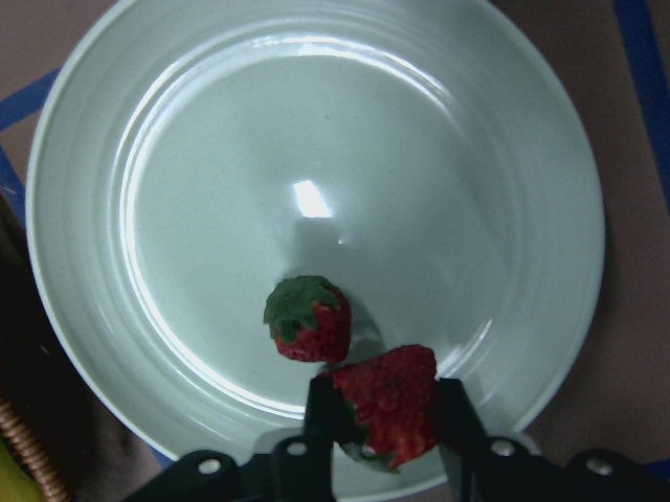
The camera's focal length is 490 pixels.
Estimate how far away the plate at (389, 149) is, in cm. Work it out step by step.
Real size ~ 19.6 cm
Edges: (28, 231), (602, 231)
Size in pixels = 602 - 28 = 574 px
Distance = focal length * real size / size in pixels = 490 * 19.6 / 574 = 16.7 cm
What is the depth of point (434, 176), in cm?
17.6
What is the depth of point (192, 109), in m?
0.18
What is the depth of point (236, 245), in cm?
19.1
